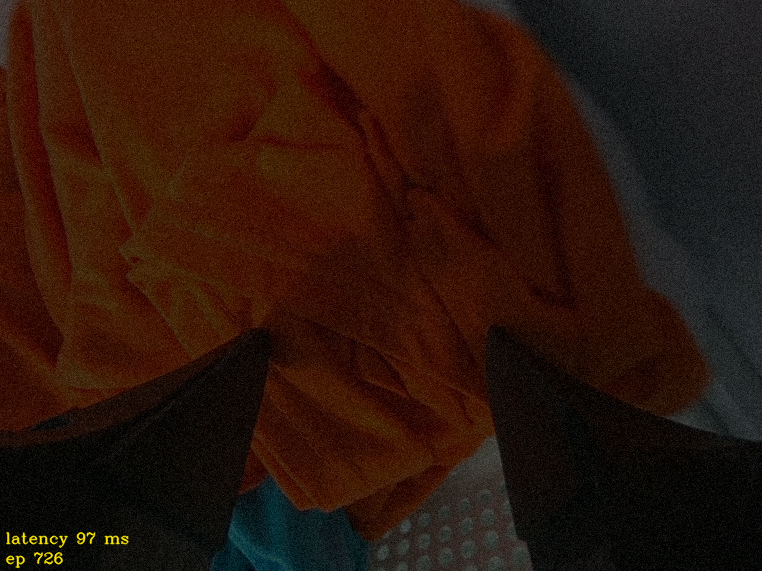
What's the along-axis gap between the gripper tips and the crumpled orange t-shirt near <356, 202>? Along the gripper's pointing direction, the crumpled orange t-shirt near <356, 202> lies ahead of the fingertips by 2.4 centimetres.
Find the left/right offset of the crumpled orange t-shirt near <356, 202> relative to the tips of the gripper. The side offset from the fingertips to the crumpled orange t-shirt near <356, 202> works out to 0.5 centimetres left.
